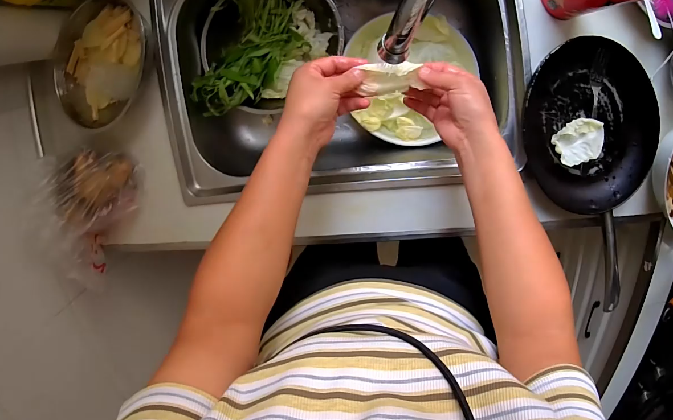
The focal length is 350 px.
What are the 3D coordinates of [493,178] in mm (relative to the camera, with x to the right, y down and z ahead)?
(157, -33, 325)

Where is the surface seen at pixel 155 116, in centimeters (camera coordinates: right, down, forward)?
(-31.5, -16.8, 53.5)

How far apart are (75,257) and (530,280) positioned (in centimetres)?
65.7

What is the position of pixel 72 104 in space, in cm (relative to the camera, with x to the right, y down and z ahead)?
(-48.9, -20.5, 49.2)

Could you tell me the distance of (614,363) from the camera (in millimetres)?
584

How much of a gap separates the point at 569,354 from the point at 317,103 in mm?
357

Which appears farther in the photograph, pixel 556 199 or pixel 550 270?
pixel 556 199

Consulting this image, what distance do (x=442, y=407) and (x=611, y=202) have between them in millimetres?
461

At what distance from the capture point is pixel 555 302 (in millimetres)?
283

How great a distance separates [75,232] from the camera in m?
0.451

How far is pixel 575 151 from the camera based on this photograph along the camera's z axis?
17.11 inches

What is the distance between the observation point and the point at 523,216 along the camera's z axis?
0.313 metres

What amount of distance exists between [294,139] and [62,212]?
1.427ft

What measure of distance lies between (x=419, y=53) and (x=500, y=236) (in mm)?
349

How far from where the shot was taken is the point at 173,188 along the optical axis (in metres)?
0.581

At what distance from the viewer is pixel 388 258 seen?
0.794m

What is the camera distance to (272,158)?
35.2cm

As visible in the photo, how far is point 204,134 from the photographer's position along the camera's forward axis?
59.0cm

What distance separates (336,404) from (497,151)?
0.275 meters
